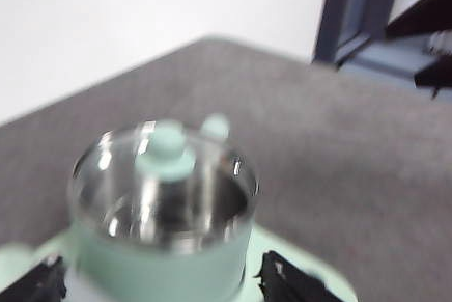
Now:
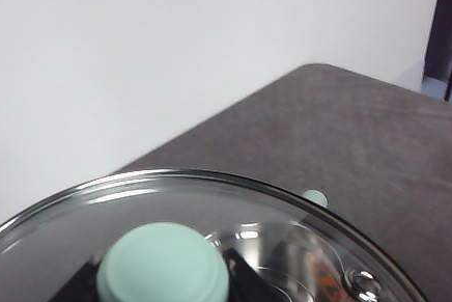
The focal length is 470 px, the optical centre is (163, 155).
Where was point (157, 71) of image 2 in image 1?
[46, 13]
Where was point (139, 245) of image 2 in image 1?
moved
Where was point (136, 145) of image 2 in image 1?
[21, 99]
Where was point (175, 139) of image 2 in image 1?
[68, 98]
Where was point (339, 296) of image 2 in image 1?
moved
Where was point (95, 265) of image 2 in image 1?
on the gripper
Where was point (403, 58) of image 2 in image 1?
[293, 51]
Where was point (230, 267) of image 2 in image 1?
on the gripper
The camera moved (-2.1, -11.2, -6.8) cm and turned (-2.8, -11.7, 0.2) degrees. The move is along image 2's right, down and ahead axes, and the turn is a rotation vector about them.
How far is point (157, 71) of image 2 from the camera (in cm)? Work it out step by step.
In image 1: (46, 13)
Lens distortion: small
Corrected for the turn = (46, 13) rotated by (2.8, 11.7, -0.2) degrees = (143, -8)
Shift in y = -8 − 71 = -79 px
Pixels from centre = -8 − 155 = -163 px
Depth = (focal length × move down − pixels from centre × move ahead) / shift = (470 × (-11.2) − (-163) × (-6.8)) / (-79) = (-5264 − 1108.4) / (-79) = -6372.4 / (-79) = 80.7 cm
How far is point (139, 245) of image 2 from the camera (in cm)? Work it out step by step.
In image 1: it moved, so can't triangulate
Depth by eye ≈ 11.1 cm
